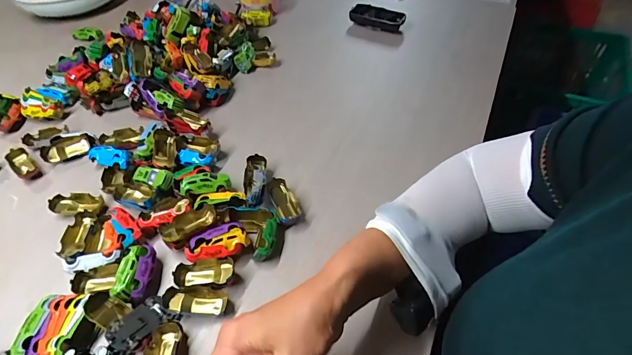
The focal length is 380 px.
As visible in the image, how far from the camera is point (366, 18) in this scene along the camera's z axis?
27.65 inches

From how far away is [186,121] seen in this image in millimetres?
570

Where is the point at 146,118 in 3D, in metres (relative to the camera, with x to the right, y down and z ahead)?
(-0.278, -0.097, 0.601)

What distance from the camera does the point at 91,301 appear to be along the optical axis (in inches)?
14.61

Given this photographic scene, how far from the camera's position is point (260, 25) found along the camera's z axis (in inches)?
30.06

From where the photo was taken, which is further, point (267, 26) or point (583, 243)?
point (267, 26)

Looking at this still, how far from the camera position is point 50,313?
0.36 meters

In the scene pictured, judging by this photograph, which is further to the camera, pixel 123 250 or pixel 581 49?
pixel 581 49

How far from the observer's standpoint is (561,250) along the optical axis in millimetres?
243

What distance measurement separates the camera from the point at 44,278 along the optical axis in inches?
16.32

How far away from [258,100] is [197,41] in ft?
0.49

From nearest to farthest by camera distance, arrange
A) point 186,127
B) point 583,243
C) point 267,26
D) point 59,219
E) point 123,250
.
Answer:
point 583,243
point 123,250
point 59,219
point 186,127
point 267,26

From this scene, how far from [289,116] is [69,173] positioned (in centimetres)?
35.4

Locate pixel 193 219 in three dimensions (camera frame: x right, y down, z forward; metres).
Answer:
(-0.149, 0.051, 0.448)

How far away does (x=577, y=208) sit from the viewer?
26.5 cm

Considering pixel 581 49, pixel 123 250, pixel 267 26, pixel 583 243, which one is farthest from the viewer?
pixel 581 49

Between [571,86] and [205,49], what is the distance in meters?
1.17

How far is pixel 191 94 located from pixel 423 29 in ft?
1.49

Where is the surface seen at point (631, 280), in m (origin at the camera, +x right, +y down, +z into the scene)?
(0.164, 0.053, 0.203)

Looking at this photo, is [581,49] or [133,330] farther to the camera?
[581,49]

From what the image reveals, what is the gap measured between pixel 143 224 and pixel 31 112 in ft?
1.09

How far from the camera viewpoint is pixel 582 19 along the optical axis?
4.442ft

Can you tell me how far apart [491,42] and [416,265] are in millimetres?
585
